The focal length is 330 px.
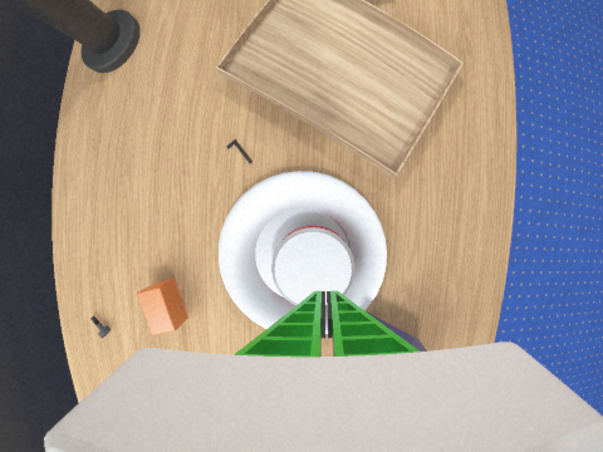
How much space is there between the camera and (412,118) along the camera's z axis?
347 millimetres

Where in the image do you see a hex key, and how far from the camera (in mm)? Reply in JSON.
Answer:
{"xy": [240, 148], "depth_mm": 357}

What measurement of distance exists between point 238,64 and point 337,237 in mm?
230

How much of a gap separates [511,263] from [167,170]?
124.2 centimetres

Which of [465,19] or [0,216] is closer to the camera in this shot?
[465,19]

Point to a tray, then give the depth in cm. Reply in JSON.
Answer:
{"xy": [344, 73], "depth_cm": 34.6}

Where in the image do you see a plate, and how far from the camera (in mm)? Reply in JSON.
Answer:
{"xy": [283, 215], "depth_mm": 361}

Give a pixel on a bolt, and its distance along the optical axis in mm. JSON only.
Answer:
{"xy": [101, 327], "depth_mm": 376}

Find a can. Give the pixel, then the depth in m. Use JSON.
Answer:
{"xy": [312, 264], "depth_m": 0.327}

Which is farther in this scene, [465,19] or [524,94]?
[524,94]

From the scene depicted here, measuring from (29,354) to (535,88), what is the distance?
178.3cm

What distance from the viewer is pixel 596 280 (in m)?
1.089

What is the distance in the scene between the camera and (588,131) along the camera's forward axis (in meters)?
1.033

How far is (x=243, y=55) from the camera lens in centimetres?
34.8

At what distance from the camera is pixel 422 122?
346 millimetres

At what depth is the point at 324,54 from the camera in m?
0.344

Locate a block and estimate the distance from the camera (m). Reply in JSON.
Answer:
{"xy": [162, 306], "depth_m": 0.335}

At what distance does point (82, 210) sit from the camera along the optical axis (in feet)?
1.233

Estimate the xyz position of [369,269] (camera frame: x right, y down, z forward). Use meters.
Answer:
(0.075, 0.048, 0.354)

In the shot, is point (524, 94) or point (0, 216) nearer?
point (0, 216)

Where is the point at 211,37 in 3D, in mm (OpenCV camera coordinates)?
(-114, -230, 350)

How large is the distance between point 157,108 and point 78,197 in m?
0.162

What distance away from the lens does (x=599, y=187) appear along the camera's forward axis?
105.2 centimetres
